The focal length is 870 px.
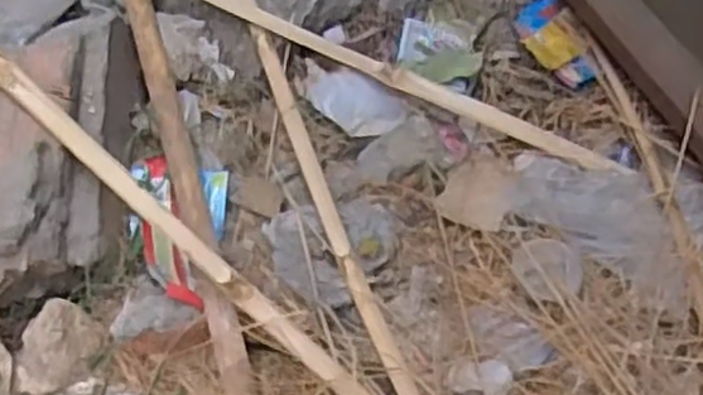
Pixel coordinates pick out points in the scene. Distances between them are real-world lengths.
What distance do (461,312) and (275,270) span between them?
0.653 ft

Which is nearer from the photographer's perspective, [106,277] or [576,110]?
[106,277]

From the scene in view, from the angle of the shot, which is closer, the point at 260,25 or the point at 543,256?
the point at 543,256

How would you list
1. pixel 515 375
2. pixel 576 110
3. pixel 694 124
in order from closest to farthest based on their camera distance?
pixel 515 375
pixel 694 124
pixel 576 110

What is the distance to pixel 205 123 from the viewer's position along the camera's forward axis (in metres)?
0.98

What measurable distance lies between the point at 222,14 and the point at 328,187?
28.8 centimetres

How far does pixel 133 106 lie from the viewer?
97.9cm

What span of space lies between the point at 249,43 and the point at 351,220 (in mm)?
283

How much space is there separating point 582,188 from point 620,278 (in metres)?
0.10

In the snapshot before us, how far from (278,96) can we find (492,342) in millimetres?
373

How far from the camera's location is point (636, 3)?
0.98m

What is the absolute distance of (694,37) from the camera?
905mm

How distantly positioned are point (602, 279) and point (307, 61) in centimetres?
40.9

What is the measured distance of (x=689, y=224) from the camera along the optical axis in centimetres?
90.3

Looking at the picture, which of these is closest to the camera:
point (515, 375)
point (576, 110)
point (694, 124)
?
point (515, 375)

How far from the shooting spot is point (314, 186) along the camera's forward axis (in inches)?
37.28

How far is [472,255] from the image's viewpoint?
900 millimetres

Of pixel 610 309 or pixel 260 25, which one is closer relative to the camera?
pixel 610 309

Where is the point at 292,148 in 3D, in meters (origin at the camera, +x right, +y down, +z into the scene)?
(-0.068, -0.056, 0.986)

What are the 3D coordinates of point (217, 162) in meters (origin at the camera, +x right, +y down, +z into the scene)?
(-0.150, -0.040, 0.971)

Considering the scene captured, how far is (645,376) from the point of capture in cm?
81.2

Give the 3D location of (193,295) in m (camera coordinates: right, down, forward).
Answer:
(-0.155, 0.097, 0.848)

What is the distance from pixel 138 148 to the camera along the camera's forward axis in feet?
3.16
